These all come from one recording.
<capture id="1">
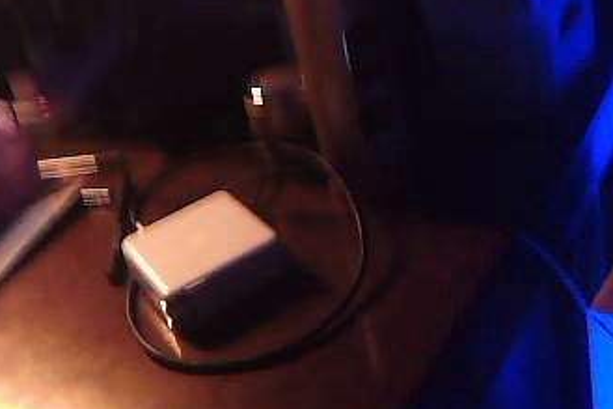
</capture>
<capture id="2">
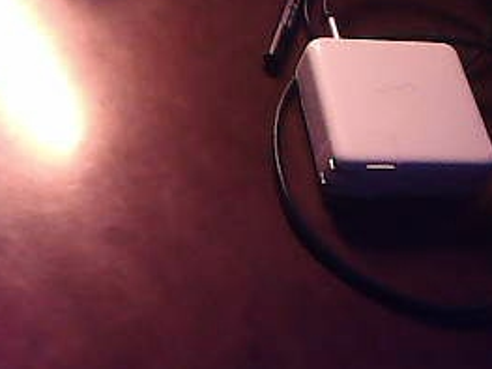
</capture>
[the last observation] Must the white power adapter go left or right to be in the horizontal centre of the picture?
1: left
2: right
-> 1
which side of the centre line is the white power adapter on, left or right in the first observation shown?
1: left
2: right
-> 1
